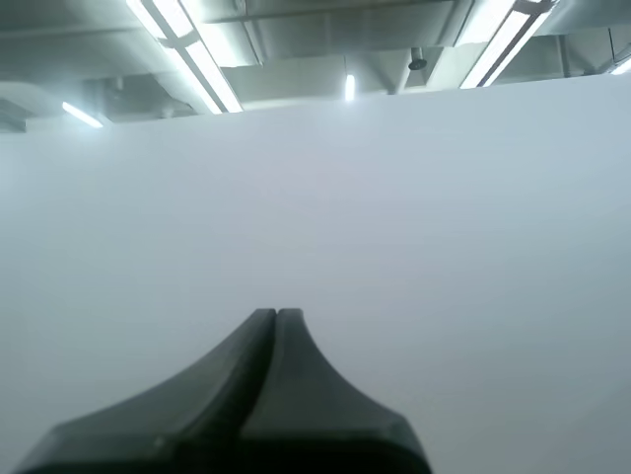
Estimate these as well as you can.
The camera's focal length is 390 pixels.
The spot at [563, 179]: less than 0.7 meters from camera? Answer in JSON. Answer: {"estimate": true}
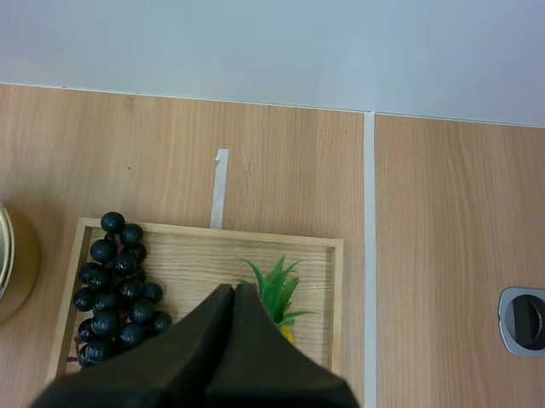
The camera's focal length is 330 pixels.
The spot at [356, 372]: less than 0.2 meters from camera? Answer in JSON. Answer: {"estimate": false}
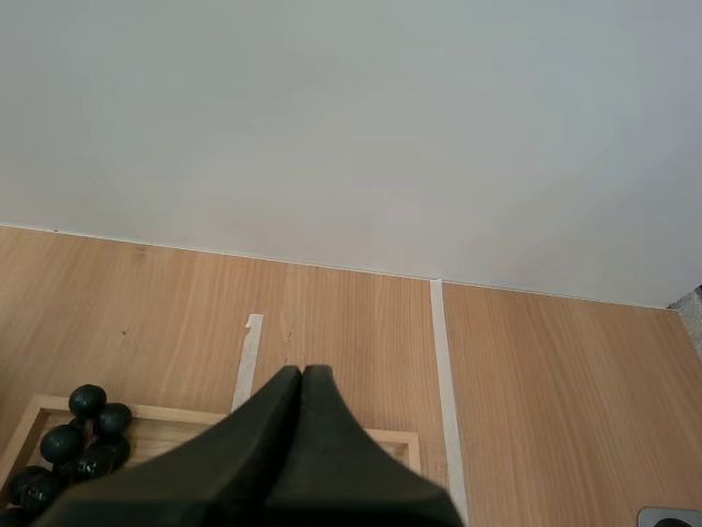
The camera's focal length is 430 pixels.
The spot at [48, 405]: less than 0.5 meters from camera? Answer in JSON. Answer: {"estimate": true}
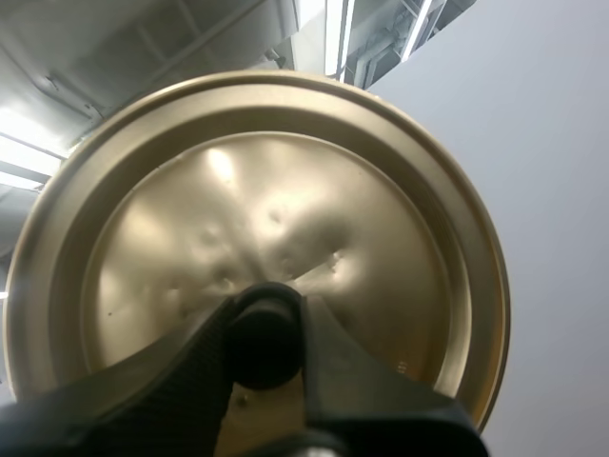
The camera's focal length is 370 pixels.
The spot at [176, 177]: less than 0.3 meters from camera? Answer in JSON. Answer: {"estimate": true}
